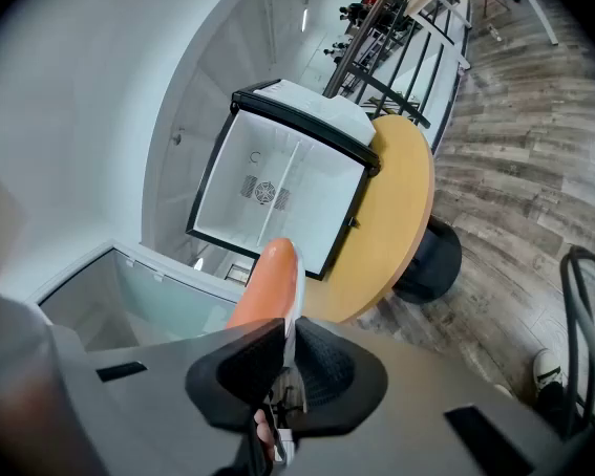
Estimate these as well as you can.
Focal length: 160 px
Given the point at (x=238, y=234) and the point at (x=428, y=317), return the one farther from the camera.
point at (x=428, y=317)
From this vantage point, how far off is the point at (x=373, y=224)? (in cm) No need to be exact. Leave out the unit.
41
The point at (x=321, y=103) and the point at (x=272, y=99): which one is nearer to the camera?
point at (x=272, y=99)
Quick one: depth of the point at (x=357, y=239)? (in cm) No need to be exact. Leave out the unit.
46
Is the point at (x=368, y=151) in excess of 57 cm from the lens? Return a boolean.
false
